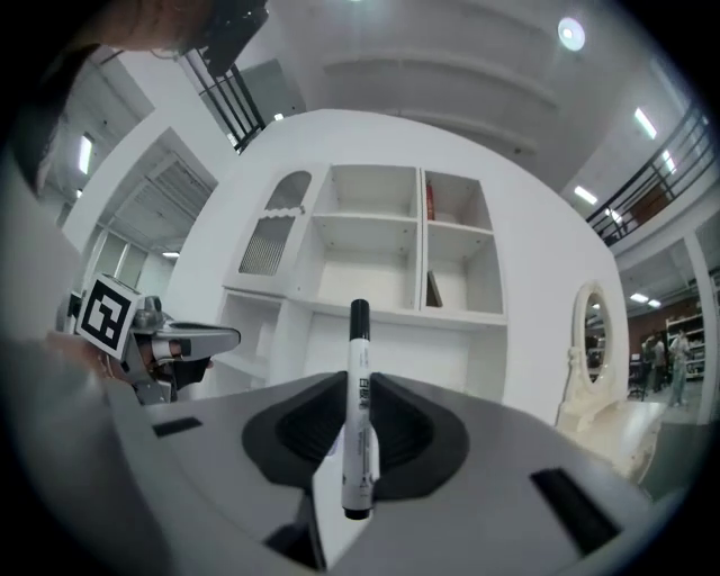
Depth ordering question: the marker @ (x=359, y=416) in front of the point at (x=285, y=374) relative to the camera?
yep

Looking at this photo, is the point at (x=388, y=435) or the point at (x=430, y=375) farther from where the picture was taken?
the point at (x=430, y=375)

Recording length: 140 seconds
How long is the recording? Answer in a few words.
140 seconds

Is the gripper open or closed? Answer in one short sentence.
The gripper is closed around a pen-like object.

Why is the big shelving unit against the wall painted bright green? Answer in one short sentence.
The shelving unit is actually white, not green.

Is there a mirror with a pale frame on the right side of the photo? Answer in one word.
Yes

